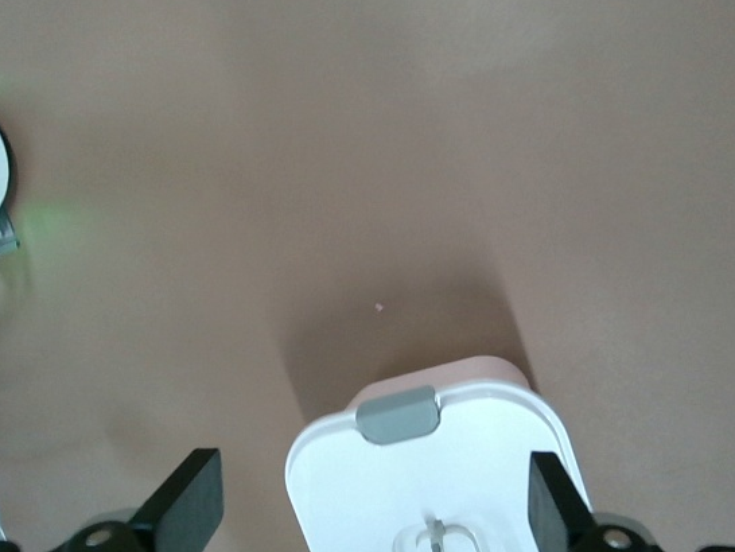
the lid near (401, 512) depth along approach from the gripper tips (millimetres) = 249
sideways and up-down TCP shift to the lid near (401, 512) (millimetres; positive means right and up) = (5, -149)
